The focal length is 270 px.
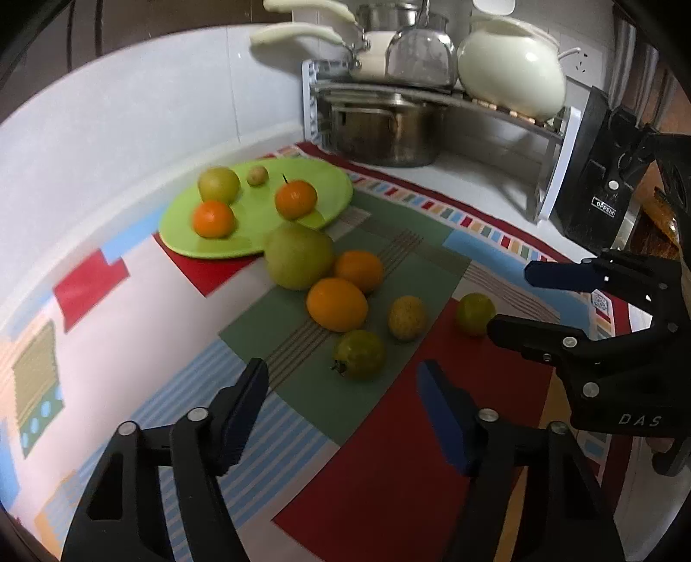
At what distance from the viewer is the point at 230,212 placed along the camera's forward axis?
22.2 centimetres

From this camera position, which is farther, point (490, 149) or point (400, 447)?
point (490, 149)

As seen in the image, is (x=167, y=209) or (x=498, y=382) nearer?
(x=498, y=382)

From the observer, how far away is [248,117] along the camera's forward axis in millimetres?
324

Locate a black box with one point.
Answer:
(591, 173)

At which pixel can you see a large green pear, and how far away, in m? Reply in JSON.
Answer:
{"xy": [297, 256], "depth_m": 0.166}

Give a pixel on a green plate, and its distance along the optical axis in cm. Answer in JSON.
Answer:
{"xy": [332, 182], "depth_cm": 28.9}

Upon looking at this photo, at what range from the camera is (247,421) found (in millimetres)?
80

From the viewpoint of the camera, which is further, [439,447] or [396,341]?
[396,341]

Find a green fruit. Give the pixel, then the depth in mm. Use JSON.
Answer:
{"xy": [359, 355], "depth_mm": 136}

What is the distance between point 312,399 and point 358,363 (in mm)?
34

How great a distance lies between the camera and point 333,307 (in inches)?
6.07

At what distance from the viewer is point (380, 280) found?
18.4 cm

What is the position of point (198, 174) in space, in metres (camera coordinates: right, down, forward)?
(-0.198, -0.162, 0.299)

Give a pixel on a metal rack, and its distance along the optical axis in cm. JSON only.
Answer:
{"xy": [436, 97], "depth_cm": 25.0}

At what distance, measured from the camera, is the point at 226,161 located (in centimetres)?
32.5

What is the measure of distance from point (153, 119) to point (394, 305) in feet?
1.155

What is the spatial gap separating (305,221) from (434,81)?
258 mm

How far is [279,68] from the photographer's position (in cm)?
30.5

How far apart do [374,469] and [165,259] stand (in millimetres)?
257

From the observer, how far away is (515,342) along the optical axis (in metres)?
0.109

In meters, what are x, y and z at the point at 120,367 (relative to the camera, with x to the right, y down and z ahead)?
(-0.169, 0.057, 0.143)
